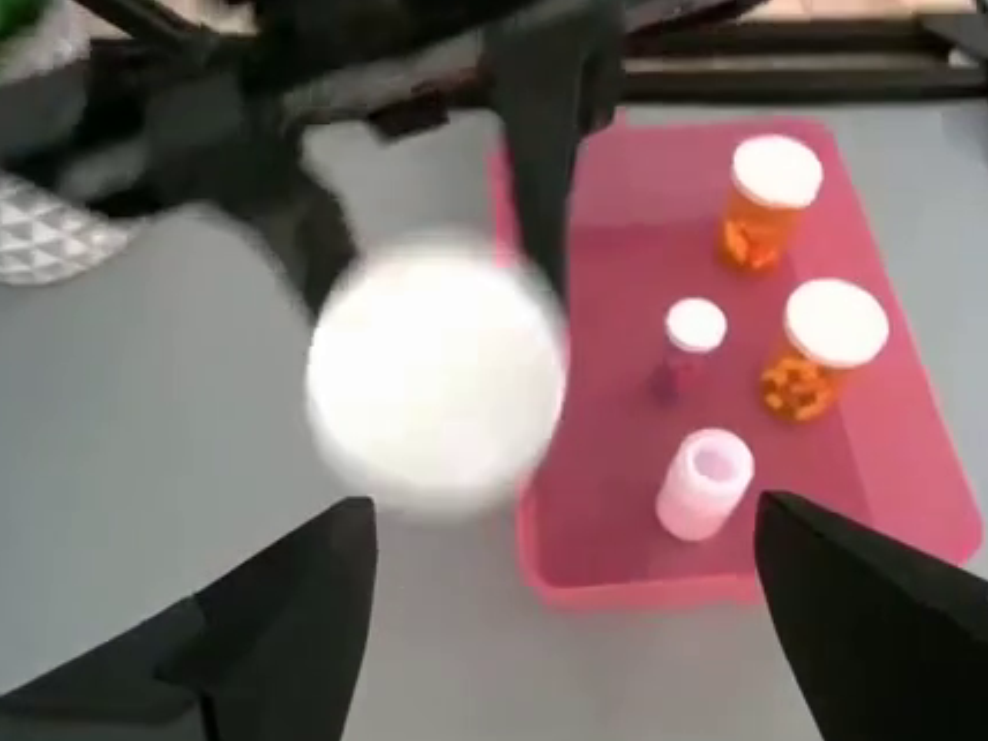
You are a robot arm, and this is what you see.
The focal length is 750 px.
How far the fingers are from the pink bin near (x=922, y=515)?
Answer: 10.8 inches.
